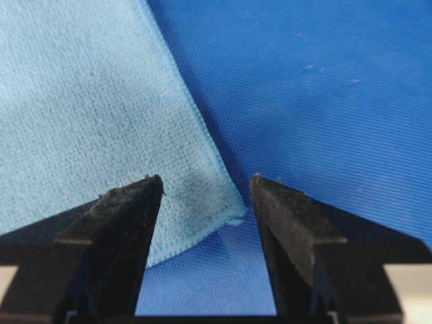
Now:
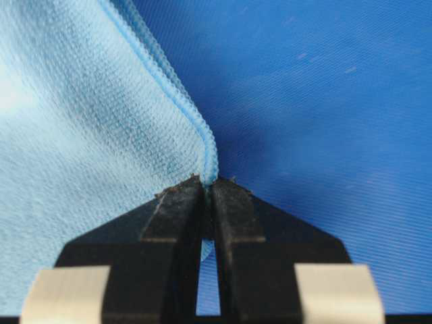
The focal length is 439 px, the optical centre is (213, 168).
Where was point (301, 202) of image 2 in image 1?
hidden
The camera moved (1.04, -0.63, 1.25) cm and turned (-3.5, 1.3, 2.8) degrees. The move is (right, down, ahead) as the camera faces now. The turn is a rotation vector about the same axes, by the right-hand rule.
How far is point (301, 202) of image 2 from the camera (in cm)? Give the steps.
Same point in image 1: hidden, so can't triangulate
Estimated depth ≈ 17.7 cm
